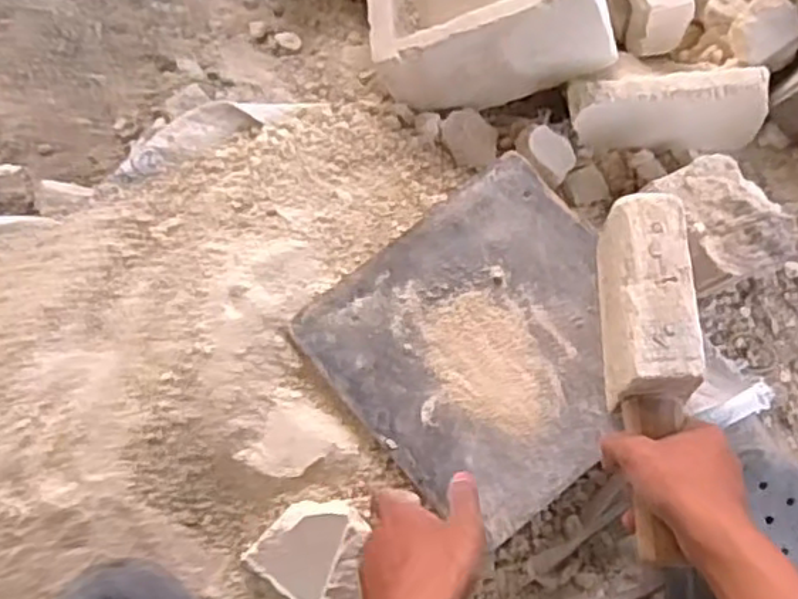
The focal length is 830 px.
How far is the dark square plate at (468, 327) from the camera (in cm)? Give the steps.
Edge pixels: (399, 235), (594, 466)
Actual size ≈ 24.1 cm
Size in the image = √((594 - 399)² + (466 - 235)²) = 302 px
Distance = focal length · actual size / size in the image = 830 · 24.1 / 302 = 66.2 cm
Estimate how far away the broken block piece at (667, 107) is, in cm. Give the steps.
Edge pixels: (567, 101), (769, 109)
Actual size ≈ 18.1 cm
Size in the image = √((769 - 567)² + (109 - 101)²) = 202 px
Distance = focal length · actual size / size in the image = 830 · 18.1 / 202 = 74.4 cm
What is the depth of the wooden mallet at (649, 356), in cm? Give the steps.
Edge pixels: (642, 191), (667, 566)
Actual size ≈ 26.5 cm
Size in the image = √((667 - 642)² + (566 - 191)²) = 376 px
Distance = focal length · actual size / size in the image = 830 · 26.5 / 376 = 58.5 cm
